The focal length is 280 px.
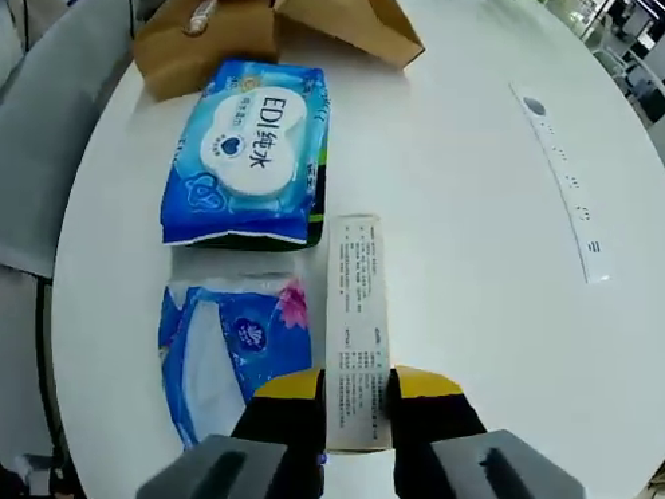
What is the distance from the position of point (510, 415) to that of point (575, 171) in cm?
30.4

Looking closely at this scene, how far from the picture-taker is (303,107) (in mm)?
209

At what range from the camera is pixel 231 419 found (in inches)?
4.61

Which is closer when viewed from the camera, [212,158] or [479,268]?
[212,158]

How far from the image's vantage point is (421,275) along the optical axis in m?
0.206

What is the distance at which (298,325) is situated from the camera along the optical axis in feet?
0.512

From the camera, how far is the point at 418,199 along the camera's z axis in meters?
0.225

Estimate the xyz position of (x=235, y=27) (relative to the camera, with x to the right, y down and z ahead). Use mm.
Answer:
(-96, -203, 190)

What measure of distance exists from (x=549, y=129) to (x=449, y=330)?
1.015ft

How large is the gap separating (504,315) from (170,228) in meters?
0.258

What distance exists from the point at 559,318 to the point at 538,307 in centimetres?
3.2

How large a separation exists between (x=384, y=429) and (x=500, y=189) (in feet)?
0.780

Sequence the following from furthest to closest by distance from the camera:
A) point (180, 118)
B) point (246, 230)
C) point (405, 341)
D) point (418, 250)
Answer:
1. point (180, 118)
2. point (418, 250)
3. point (405, 341)
4. point (246, 230)

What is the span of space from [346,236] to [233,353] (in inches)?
3.30

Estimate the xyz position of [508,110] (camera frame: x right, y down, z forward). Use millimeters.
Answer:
(218, -176, 273)

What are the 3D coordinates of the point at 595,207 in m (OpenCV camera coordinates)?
(0.330, -0.053, 0.237)

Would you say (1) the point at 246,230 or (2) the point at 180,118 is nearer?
(1) the point at 246,230

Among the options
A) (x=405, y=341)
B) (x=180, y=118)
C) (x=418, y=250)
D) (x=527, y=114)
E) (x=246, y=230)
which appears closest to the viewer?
(x=246, y=230)

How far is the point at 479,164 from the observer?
24.1cm

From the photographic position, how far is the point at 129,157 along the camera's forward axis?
0.233 metres

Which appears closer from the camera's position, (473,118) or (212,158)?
(212,158)

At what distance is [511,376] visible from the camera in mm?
182

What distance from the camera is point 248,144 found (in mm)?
188
